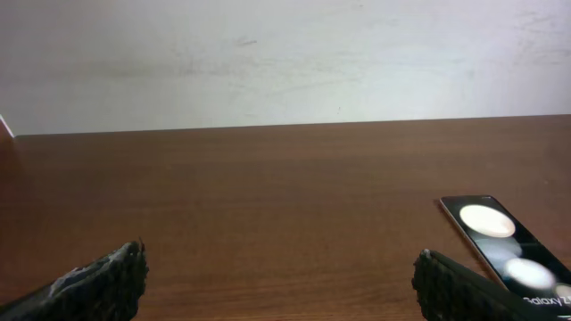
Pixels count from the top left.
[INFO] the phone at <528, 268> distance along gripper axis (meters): 0.139
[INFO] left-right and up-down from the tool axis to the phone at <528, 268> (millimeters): 242 to the right; 150 down
